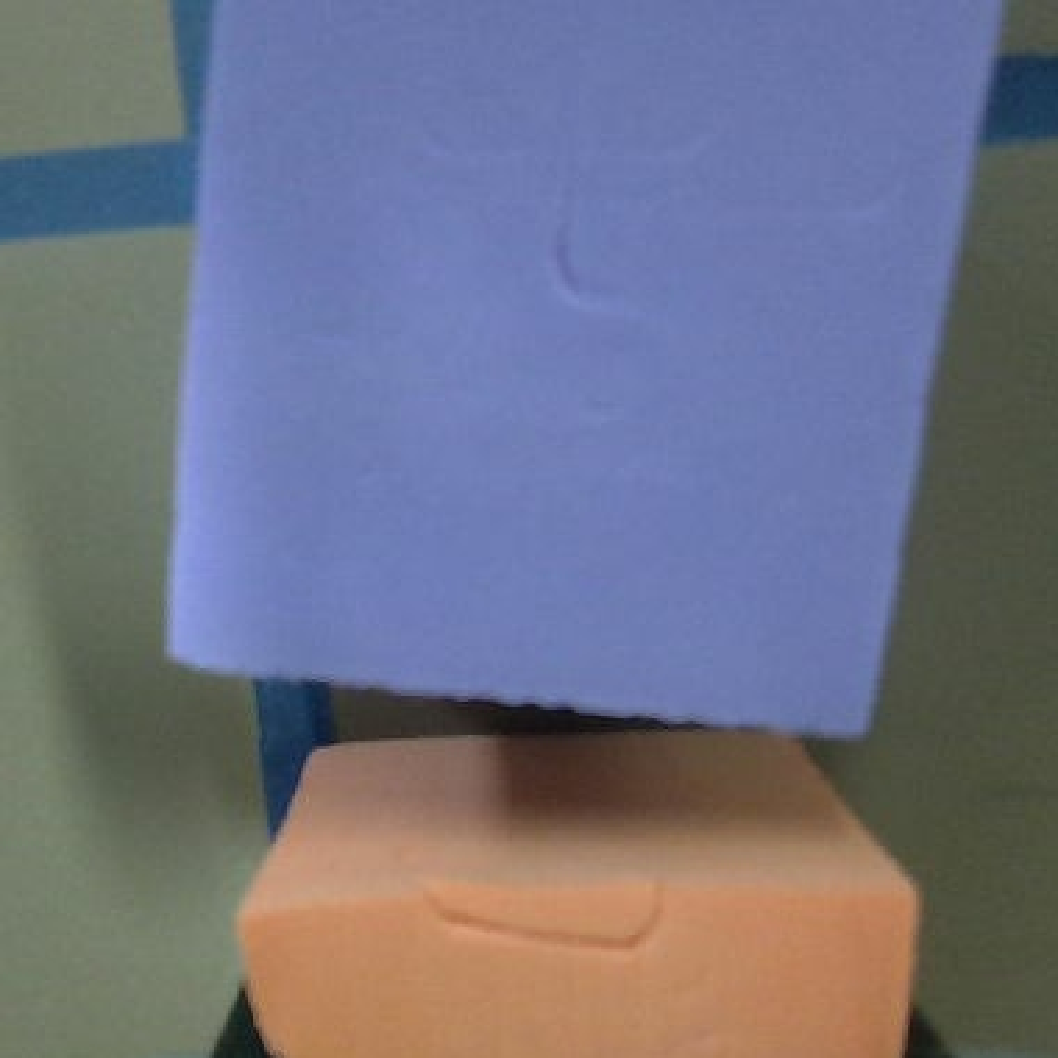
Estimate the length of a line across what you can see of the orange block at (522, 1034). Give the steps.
Actual size ≈ 5.6 cm
Endpoints: (265, 1034), (903, 1034)
Size in pixels = 903 − 265 = 638 px
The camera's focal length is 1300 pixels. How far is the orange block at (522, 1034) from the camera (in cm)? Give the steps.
Depth = focal length × actual size ÷ size in pixels = 1300 × 5.6 ÷ 638 = 11.4 cm
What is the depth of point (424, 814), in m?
0.130
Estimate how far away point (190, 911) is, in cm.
17.8
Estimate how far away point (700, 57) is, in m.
0.096
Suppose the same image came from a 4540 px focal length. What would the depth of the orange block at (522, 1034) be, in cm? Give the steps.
Depth = focal length × actual size ÷ size in pixels = 4540 × 5.6 ÷ 638 = 39.8 cm
